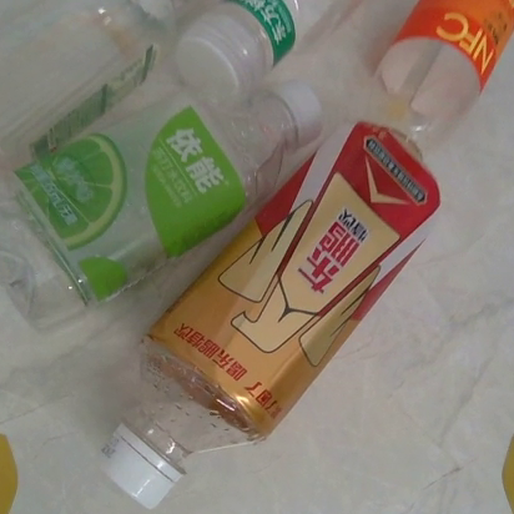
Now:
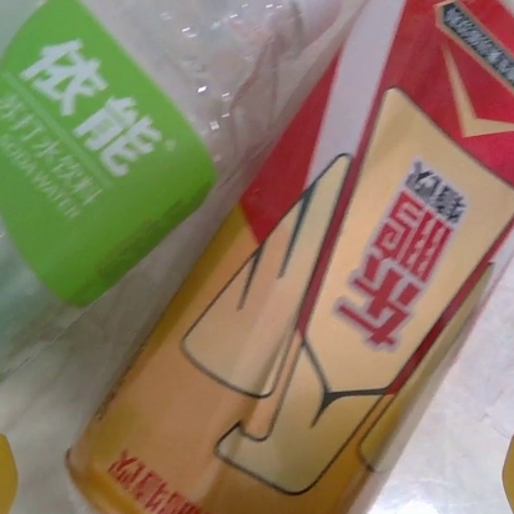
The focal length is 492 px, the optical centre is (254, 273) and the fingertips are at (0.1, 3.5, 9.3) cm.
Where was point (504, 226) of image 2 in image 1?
[387, 248]
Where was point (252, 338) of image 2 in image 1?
[254, 276]
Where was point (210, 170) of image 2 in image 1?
[243, 198]
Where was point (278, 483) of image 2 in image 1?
[258, 344]
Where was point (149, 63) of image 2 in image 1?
[222, 143]
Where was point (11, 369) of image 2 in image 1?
[131, 279]
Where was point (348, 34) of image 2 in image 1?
[321, 145]
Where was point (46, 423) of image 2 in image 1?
[116, 339]
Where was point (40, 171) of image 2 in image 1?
[168, 184]
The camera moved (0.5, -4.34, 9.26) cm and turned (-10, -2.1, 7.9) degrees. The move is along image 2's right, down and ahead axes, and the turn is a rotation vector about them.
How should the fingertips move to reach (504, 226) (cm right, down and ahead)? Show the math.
Same point in image 1: (387, 248)
Lens distortion: small
Corrected for the turn = (387, 248) rotated by (10, 2.1, -7.9) degrees = (400, 139)
Parallax in x = 400 - 504 = -104 px
Pixels from centre = 400 - 254 = 146 px
Depth = (focal length * move right - pixels from centre * move ahead) / parallax = (492 * 0.5 - 146 * 9.26) / (-104) = (246 - 1351.96) / (-104) = -1105.96 / (-104) = 10.6 cm
Right of the camera = (x - centre x) * depth / focal length = (504 - 254) * 10.6 / 492 = 5.4 cm
Down from the camera = (y - centre y) * depth / focal length = (226 - 273) * 10.6 / 492 = -1.0 cm
Offset = (right, down, depth) - fingertips = (5.4, -1.0, 10.6) - (0.1, 3.5, 9.3) = (5.3, -4.5, 1.3) cm
Between the fingers? no
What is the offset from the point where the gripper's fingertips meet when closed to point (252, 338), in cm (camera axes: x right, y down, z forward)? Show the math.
Same point in image 1: (254, 276)
Lens distortion: small
Corrected for the turn = (254, 276) rotated by (10, 2.1, -7.9) degrees = (267, 188)
Parallax in y = 188 - 338 = -150 px
Pixels from centre = 188 - 273 = -85 px
Depth = (focal length * move down - pixels from centre * move ahead) / parallax = (492 * (-4.34) - (-85) * 9.26) / (-150) = (-2135.28 - (-787.1)) / (-150) = -1348.18 / (-150) = 9.0 cm
Right of the camera = (x - centre x) * depth / focal length = (252 - 254) * 9.0 / 492 = 0.0 cm
Down from the camera = (y - centre y) * depth / focal length = (338 - 273) * 9.0 / 492 = 1.2 cm
Offset = (right, down, depth) - fingertips = (0.0, 1.2, 9.0) - (0.1, 3.5, 9.3) = (-0.1, -2.3, -0.3) cm
Between the fingers? no
